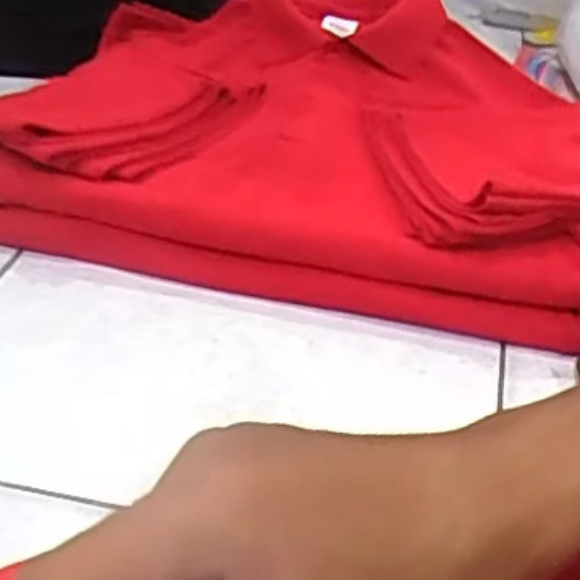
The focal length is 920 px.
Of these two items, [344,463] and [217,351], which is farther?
[217,351]

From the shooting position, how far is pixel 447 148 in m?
0.819

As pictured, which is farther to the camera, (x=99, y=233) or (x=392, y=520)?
(x=99, y=233)

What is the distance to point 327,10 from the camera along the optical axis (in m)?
0.884

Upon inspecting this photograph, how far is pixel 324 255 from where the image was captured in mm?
716

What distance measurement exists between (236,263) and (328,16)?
29.4 centimetres

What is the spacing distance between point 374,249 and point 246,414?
160 millimetres

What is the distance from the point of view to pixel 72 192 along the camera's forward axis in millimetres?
750

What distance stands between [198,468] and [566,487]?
90 millimetres

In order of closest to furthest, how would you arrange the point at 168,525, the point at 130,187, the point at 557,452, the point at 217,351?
the point at 168,525 → the point at 557,452 → the point at 217,351 → the point at 130,187

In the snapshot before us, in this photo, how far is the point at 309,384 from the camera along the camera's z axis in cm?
68.5

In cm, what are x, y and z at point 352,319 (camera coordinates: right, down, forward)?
(4.8, 2.2, 70.8)

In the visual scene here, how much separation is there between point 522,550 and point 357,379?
1.545 feet

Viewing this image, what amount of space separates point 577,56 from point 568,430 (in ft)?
3.198

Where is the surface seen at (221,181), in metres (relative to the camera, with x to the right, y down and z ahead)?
(-0.058, -0.091, 0.778)

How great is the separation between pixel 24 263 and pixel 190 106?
0.701ft

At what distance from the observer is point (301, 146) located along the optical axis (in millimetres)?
786

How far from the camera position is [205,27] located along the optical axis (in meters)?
0.933

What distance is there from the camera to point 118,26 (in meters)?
1.014

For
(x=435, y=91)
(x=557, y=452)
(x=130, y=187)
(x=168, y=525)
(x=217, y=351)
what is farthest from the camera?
(x=435, y=91)

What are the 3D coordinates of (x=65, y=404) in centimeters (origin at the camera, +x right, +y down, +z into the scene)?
(-15.1, 7.8, 63.2)

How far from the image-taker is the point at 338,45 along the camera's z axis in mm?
843

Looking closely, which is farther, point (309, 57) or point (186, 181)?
point (309, 57)
